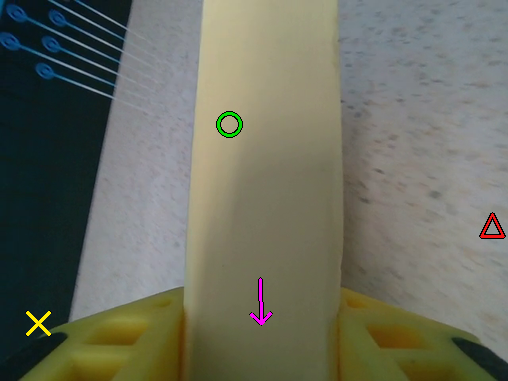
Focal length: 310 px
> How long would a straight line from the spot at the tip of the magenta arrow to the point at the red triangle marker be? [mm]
Approximately 104 millimetres.
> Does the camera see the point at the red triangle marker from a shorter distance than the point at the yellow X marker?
Yes.
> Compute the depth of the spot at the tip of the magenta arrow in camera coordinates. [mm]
Approximately 73 millimetres.
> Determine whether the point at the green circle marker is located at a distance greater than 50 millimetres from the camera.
Yes.
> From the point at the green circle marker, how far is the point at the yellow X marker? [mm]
Approximately 427 millimetres.
